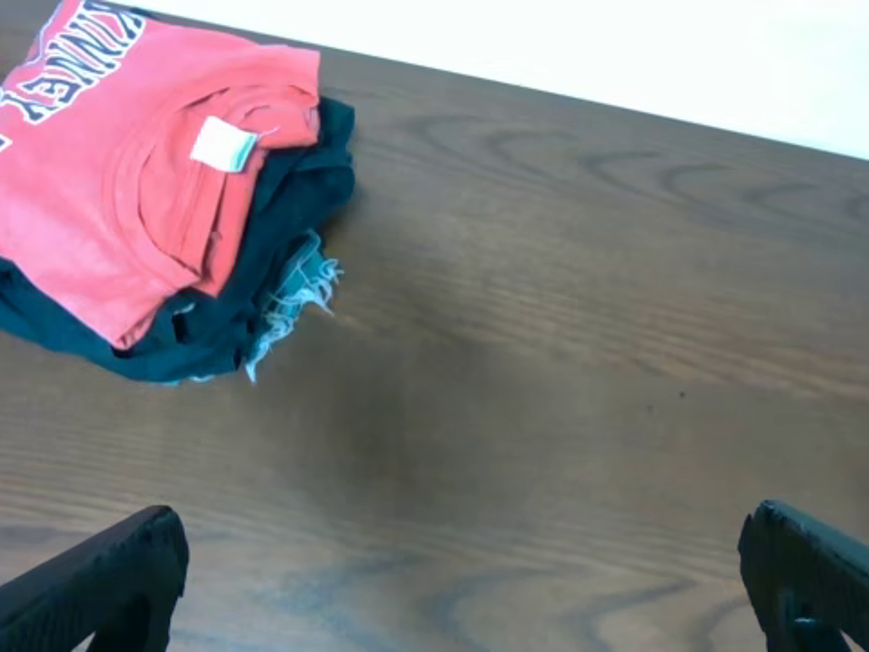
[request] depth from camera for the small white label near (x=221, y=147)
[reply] 39.6 centimetres
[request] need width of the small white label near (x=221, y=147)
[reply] 3.6 centimetres
